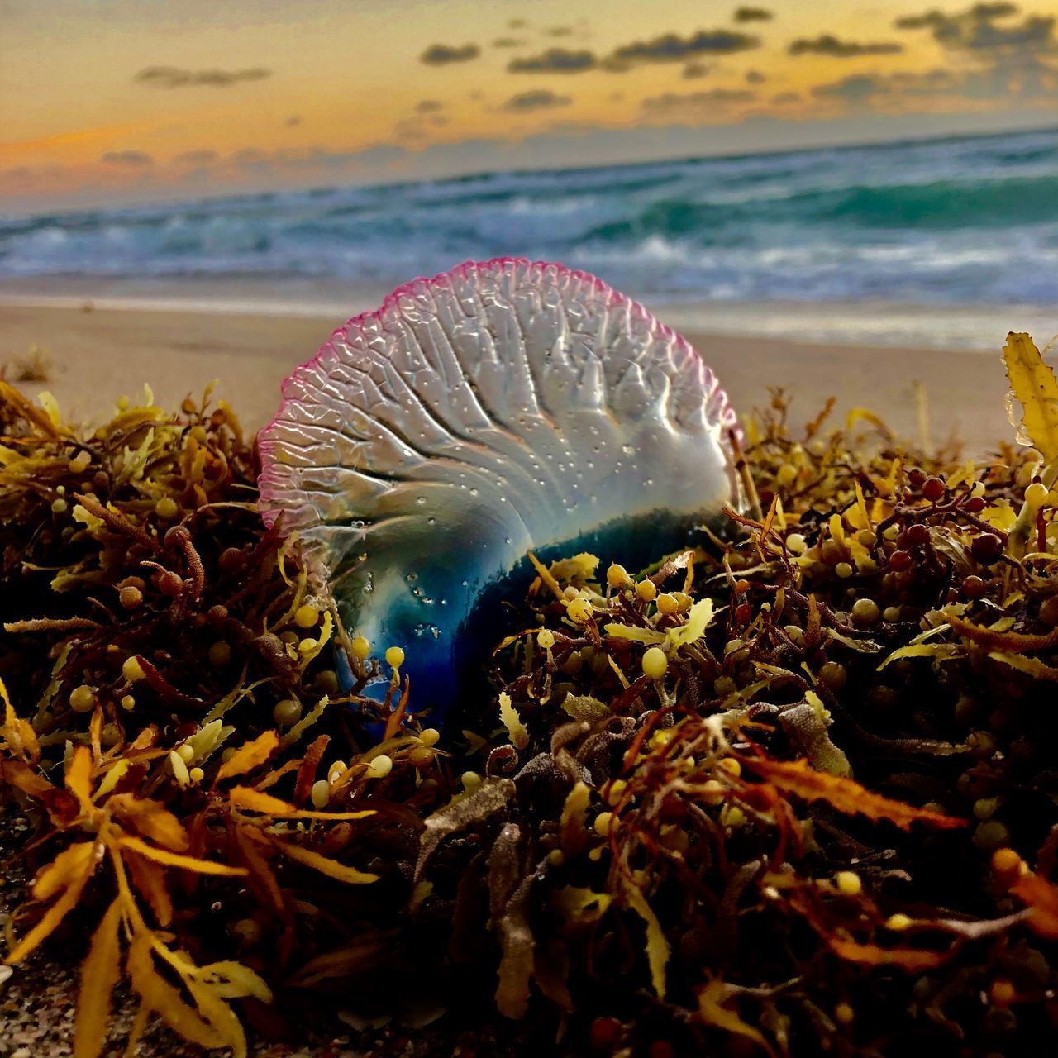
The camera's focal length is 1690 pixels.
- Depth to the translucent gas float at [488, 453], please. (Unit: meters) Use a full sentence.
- In camera coordinates, the translucent gas float at [488, 453] has a depth of 0.408 meters.
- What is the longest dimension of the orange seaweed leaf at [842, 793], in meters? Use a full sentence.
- A ruler laid along the orange seaweed leaf at [842, 793] would read about 0.040 meters.
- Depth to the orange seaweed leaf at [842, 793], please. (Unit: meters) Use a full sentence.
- Seen from the camera, the orange seaweed leaf at [842, 793] lies at a depth of 0.295 meters.
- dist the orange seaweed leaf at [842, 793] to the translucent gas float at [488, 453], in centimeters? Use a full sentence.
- Taking depth into account, the orange seaweed leaf at [842, 793] and the translucent gas float at [488, 453] are 14.5 centimeters apart.
